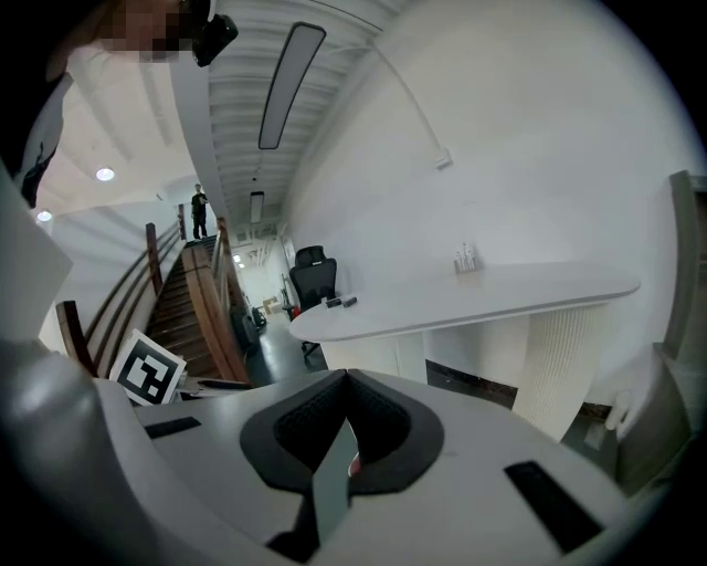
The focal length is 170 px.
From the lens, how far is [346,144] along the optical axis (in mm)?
1136

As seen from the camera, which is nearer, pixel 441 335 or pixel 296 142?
pixel 441 335

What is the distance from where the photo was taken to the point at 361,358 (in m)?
0.49

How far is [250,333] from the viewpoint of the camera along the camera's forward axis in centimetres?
265.7

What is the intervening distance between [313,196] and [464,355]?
85.75 inches

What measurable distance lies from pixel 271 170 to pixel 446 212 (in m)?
2.36

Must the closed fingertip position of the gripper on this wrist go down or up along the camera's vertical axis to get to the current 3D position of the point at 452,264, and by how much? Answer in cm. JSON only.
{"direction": "up", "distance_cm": 16.4}

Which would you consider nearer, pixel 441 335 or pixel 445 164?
pixel 445 164

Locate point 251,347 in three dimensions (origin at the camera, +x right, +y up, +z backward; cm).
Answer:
(-174.6, -108.6, -256.0)

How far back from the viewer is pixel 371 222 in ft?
3.95

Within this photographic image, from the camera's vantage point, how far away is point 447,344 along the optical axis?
0.99m

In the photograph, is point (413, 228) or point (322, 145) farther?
point (322, 145)

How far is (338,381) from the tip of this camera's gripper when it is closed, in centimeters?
1.3

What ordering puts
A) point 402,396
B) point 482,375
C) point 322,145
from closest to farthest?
1. point 402,396
2. point 482,375
3. point 322,145

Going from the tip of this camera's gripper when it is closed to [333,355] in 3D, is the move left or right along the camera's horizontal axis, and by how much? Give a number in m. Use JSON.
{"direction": "left", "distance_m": 0.055}

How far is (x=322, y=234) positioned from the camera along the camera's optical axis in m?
1.94

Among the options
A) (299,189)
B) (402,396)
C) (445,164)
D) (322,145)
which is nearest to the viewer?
(402,396)

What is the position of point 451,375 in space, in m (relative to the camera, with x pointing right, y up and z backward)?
(0.677, -0.608, -0.948)

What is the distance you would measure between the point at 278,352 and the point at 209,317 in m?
1.42

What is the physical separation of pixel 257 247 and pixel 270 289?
1130 millimetres

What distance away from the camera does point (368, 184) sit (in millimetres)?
1103

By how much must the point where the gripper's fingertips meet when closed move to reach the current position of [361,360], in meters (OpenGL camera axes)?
(0.040, -0.181, -0.384)

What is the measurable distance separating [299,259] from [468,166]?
4.924ft

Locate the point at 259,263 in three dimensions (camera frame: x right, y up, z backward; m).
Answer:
(-2.354, 0.561, -3.918)

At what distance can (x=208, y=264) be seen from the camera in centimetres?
96.5

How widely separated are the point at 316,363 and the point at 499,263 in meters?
1.77

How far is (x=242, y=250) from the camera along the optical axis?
12.005 ft
